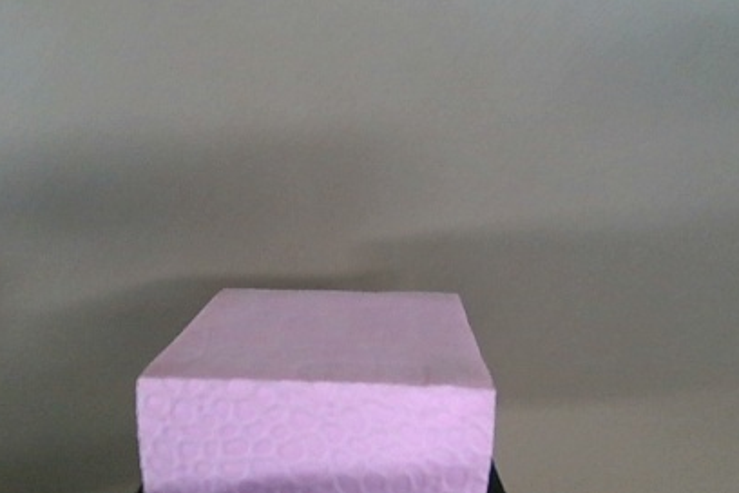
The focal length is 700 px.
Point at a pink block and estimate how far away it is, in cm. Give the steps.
Location: (317, 423)
Edge pixels: (142, 463), (489, 463)
Apparent size = 489 - 142 = 347 px
True size ~ 6.1 cm
Distance = focal length * true size / apparent size = 700 * 6.1 / 347 = 12.3 cm
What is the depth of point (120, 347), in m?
0.24
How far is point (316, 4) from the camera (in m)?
0.22
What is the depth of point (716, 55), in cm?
22.0
